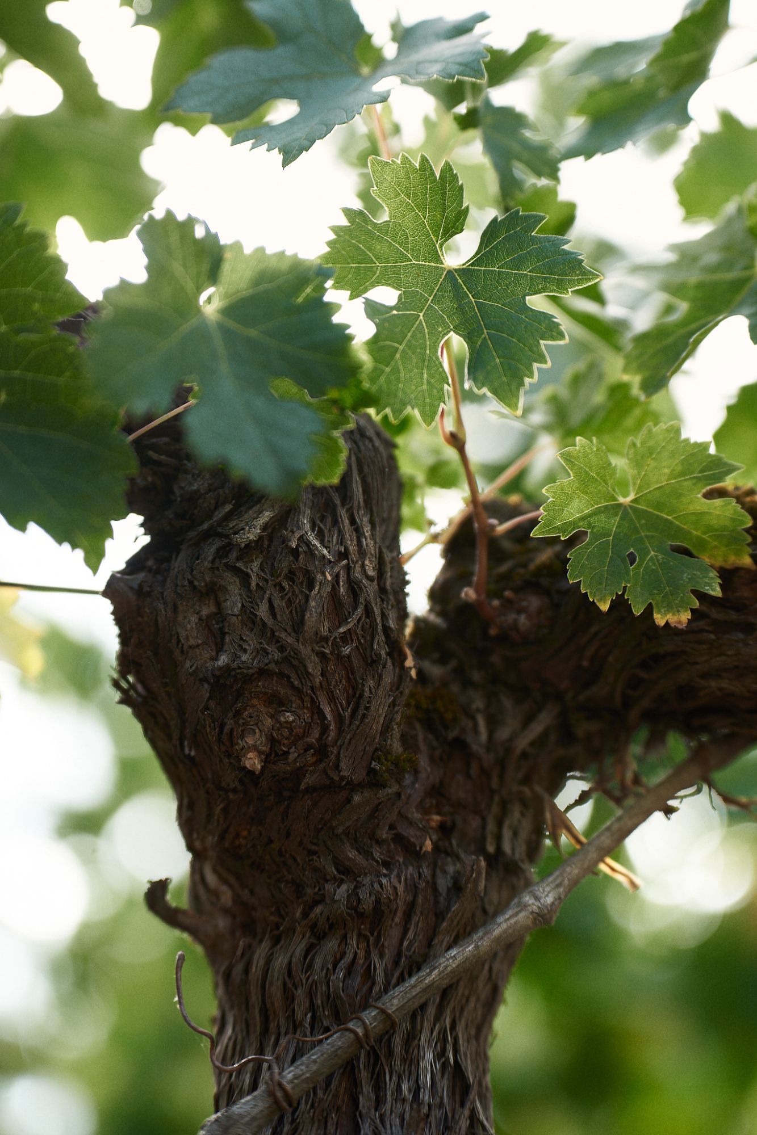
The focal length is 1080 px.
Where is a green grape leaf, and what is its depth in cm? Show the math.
Pixel: (225, 349)
Edge pixels: (139, 231), (316, 452)
Size in pixels = √((316 - 139)² + (452 - 231)²) = 283 px
Actual size ≈ 6.5 cm
Depth = focal length × actual size / size in pixels = 1080 × 6.5 / 283 = 24.8 cm
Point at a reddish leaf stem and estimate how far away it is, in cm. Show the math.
Pixel: (473, 490)
Edge pixels: (446, 340), (489, 622)
Size in pixels = √((489 - 446)² + (622 - 340)²) = 285 px
Actual size ≈ 9.2 cm
Depth = focal length × actual size / size in pixels = 1080 × 9.2 / 285 = 34.9 cm
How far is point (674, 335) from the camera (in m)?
0.36
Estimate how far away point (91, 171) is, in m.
0.41
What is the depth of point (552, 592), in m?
0.36
